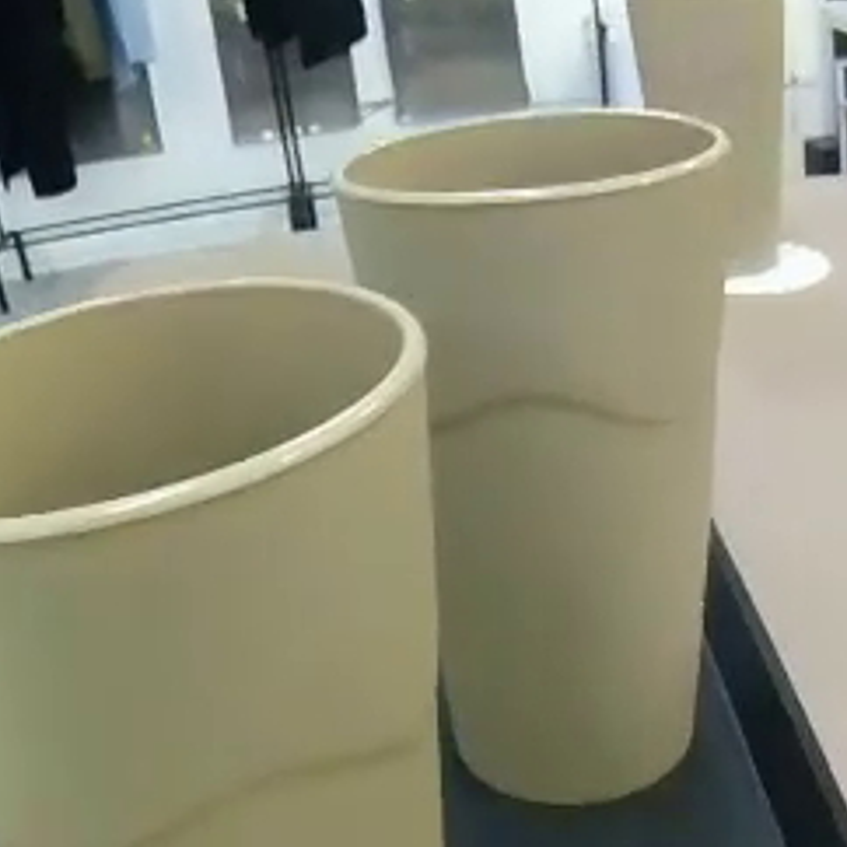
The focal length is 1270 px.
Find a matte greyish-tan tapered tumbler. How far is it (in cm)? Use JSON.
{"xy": [554, 243], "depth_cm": 23.0}
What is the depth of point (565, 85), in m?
3.707
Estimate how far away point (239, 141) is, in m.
3.706
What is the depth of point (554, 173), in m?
0.294
